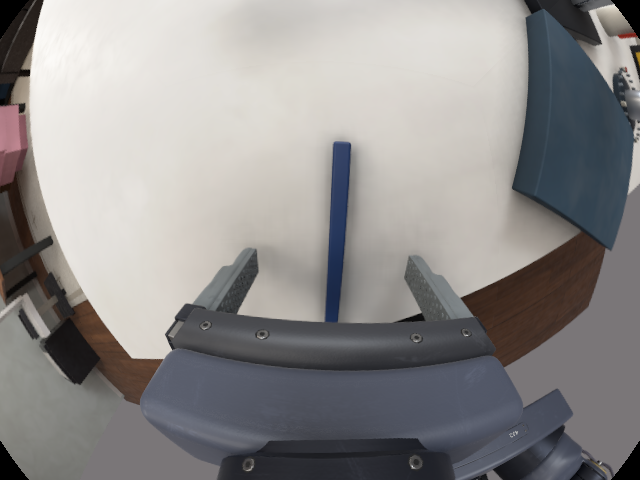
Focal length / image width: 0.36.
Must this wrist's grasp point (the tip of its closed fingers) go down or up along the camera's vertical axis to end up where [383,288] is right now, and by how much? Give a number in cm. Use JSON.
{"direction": "down", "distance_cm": 2.5}

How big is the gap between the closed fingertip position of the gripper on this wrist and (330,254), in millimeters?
8

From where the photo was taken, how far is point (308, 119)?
143 mm

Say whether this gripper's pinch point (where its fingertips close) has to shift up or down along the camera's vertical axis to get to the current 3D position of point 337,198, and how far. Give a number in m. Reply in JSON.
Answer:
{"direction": "up", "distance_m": 0.045}

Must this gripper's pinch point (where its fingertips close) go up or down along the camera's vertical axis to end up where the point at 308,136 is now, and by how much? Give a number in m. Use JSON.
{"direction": "up", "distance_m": 0.090}

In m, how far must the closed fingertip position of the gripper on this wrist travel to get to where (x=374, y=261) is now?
0.040

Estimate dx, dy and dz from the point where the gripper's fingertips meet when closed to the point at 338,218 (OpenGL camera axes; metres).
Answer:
(0.003, 0.032, 0.006)

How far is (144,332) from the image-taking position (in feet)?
0.784

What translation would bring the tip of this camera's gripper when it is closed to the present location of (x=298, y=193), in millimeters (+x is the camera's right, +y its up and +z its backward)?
(-25, 51, 0)

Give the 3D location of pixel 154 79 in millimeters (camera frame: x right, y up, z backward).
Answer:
(-144, 139, -125)

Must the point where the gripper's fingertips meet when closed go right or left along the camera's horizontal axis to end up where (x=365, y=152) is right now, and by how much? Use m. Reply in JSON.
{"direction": "right", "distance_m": 0.023}

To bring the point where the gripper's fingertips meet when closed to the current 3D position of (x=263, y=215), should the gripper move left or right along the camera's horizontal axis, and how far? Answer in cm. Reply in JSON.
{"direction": "left", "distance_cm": 5.3}

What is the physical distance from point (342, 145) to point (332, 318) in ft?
0.459

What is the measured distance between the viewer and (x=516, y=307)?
43.86 inches

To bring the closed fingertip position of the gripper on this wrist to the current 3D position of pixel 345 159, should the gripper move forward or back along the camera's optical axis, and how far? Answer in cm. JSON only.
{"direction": "back", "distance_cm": 2.1}

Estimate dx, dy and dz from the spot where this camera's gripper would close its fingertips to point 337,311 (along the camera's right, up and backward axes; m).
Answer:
(0.006, -0.044, -0.025)

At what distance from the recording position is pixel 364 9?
0.105m

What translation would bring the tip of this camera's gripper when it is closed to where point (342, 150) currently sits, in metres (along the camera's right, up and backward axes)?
(0.005, 0.075, 0.024)
